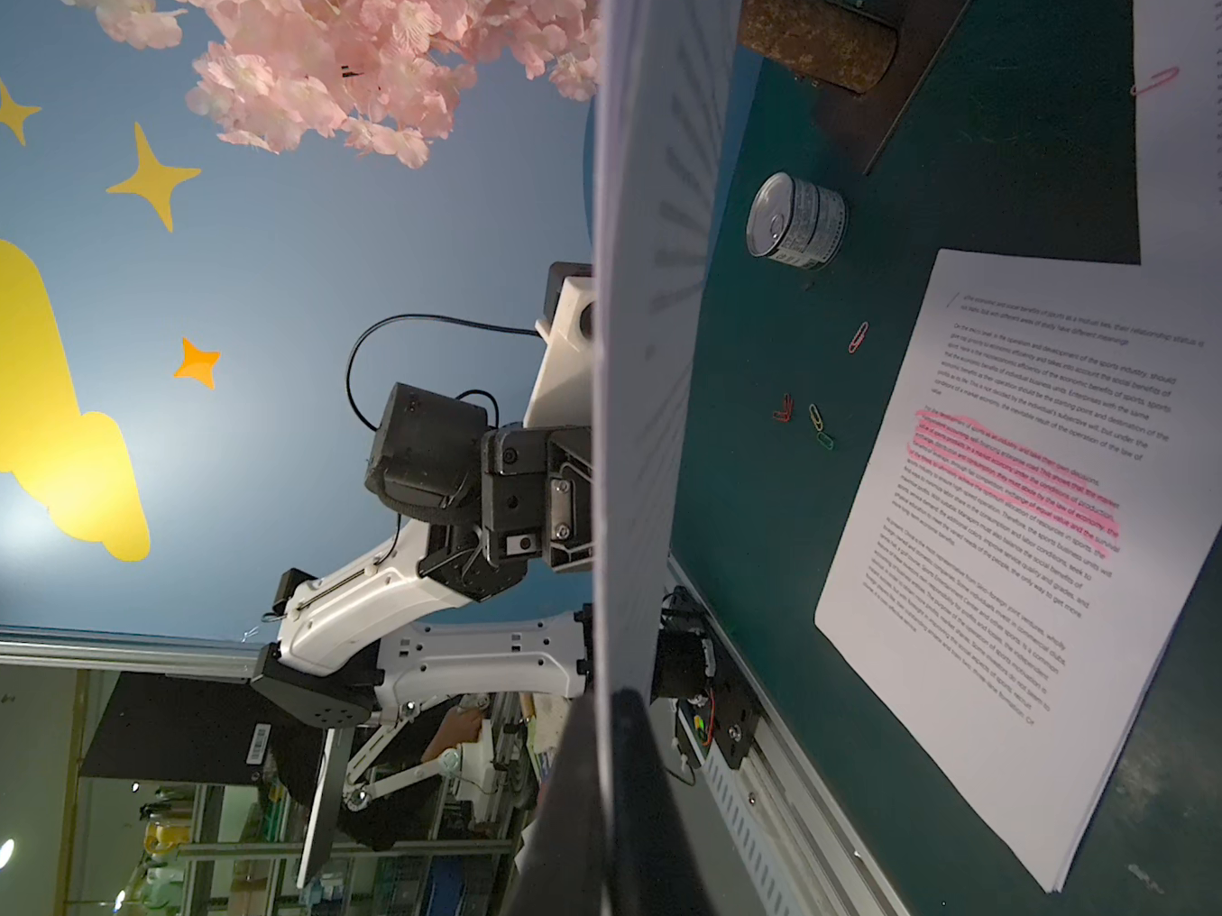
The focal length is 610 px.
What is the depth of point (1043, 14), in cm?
40.4
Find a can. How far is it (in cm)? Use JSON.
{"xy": [794, 215], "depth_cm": 55.6}
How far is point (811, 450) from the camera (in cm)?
56.0
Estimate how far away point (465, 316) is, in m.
0.829
